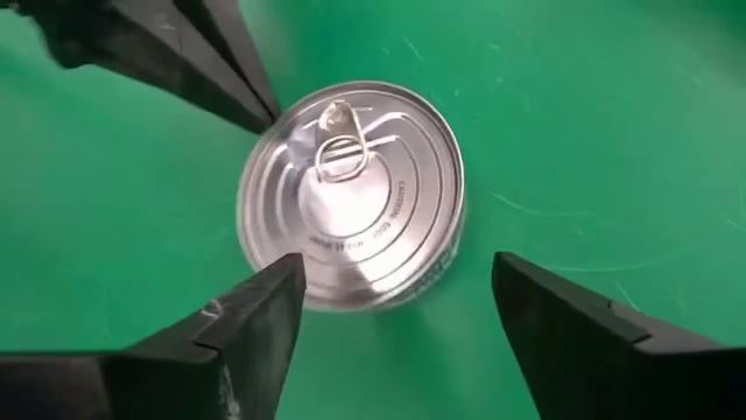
From the camera, how far is the silver-lidded can at pixel (351, 193)? -> The camera sees the silver-lidded can at pixel (351, 193) at a depth of 13.3 centimeters.
How wide should I open the fingers to get around the silver-lidded can at pixel (351, 193)? -> Edge to edge, the silver-lidded can at pixel (351, 193) spans 8.3 centimeters.
